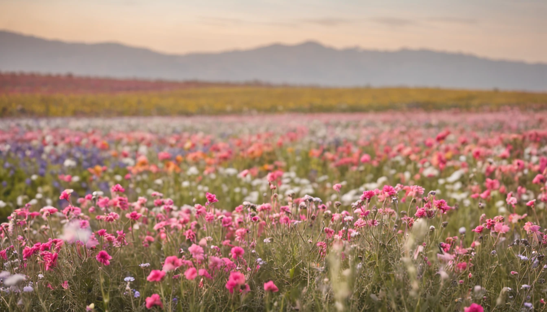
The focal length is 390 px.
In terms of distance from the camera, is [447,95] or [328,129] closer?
[328,129]

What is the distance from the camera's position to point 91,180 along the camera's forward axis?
649 cm

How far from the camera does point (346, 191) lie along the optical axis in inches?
250

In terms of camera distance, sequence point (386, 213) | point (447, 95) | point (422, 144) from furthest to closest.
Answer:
point (447, 95)
point (422, 144)
point (386, 213)

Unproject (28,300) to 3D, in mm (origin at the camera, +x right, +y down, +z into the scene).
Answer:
(-1431, 848, 2270)

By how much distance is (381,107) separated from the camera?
27984 millimetres

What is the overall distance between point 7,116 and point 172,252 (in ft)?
69.6

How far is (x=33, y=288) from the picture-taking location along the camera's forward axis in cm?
242

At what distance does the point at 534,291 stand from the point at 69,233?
10.3ft

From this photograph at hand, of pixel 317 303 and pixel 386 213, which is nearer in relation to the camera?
pixel 317 303

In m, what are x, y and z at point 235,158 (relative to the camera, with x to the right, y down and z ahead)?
(-0.77, 0.05, 7.88)

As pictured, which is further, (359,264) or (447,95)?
(447,95)

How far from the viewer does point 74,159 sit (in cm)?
743

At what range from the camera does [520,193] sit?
4664mm

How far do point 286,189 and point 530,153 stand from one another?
439 centimetres

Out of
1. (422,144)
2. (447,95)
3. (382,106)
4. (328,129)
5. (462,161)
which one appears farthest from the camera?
(447,95)

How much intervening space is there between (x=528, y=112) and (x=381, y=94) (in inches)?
800

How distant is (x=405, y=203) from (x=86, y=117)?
2125 centimetres

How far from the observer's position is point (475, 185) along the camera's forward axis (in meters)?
4.88

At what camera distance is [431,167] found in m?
5.94

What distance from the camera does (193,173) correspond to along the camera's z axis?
6508 millimetres

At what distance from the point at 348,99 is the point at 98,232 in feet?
107

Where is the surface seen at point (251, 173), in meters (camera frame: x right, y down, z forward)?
(-0.36, 0.28, 6.39)
